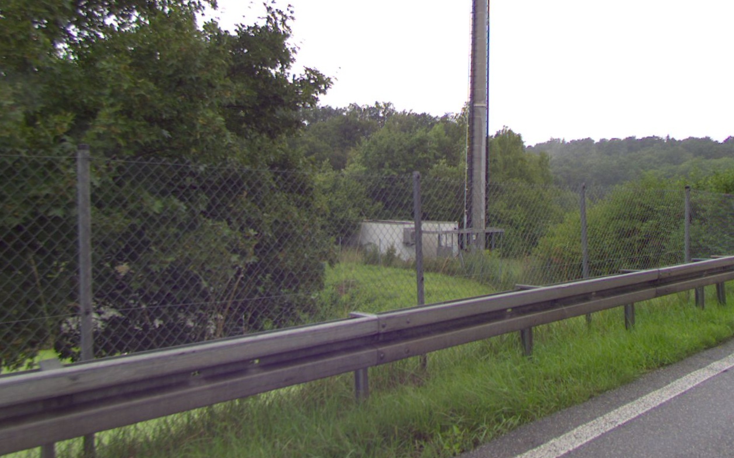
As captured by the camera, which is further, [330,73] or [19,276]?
[330,73]

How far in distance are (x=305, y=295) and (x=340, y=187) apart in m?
14.3

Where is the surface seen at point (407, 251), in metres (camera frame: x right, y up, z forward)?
(2.89, -1.52, 41.22)

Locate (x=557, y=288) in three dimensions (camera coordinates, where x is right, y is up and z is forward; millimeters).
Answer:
(7687, -2320, 23784)

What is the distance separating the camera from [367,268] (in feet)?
115

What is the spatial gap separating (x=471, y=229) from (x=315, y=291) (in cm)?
1525

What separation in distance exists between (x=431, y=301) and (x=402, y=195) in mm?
26949

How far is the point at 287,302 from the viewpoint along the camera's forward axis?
31.9 m

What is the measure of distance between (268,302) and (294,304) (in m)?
1.58

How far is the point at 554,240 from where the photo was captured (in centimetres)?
2276

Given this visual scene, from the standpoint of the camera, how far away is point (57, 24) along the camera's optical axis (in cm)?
476

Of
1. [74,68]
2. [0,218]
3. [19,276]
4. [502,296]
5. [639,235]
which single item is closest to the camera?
[0,218]

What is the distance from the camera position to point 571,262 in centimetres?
2178

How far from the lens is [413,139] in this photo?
52212 millimetres

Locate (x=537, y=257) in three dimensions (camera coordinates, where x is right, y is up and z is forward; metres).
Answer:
(7.20, -1.17, 24.71)

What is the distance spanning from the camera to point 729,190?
44.2 feet

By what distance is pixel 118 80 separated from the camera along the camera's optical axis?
3916mm

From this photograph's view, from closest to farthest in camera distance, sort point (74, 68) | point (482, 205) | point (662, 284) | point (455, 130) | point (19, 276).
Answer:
point (19, 276)
point (74, 68)
point (662, 284)
point (482, 205)
point (455, 130)

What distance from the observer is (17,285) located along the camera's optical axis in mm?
3941

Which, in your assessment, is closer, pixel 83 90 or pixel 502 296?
pixel 83 90

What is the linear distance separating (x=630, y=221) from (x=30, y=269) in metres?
16.0

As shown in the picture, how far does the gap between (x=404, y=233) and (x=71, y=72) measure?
36.8 meters

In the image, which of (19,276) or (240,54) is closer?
(19,276)
